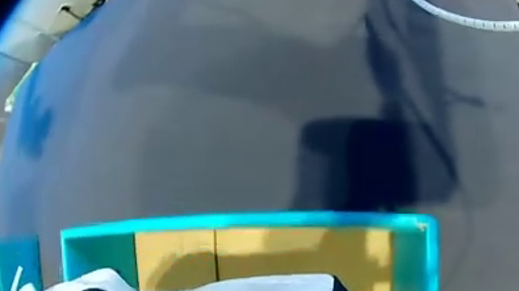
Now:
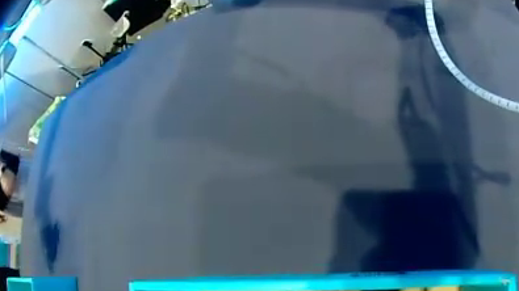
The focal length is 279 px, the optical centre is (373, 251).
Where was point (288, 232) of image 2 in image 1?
[216, 173]
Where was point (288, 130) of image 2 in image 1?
[228, 69]
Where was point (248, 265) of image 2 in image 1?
[178, 209]
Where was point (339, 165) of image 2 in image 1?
[273, 102]
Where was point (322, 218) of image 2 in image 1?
[250, 157]
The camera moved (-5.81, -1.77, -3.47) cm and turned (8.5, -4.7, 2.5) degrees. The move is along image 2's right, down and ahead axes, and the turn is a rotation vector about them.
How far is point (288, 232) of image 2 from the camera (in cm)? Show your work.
Same point in image 1: (216, 173)
Lens distortion: too large to triangulate
Depth by eye ≈ 34.9 cm
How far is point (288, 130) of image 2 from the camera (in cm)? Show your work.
Same point in image 1: (228, 69)
Lens distortion: too large to triangulate
Depth by eye ≈ 35.7 cm
